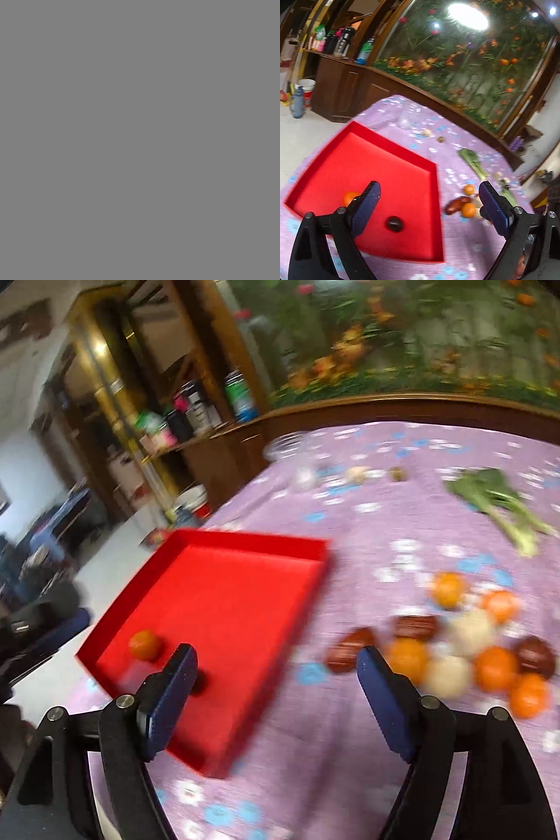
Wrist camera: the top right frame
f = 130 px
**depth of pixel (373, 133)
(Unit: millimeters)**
289

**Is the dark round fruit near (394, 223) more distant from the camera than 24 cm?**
no

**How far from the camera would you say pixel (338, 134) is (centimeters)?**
22.9

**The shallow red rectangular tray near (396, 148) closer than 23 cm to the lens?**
no

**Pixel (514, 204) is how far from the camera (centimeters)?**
39.3

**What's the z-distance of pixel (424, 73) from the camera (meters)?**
1.277

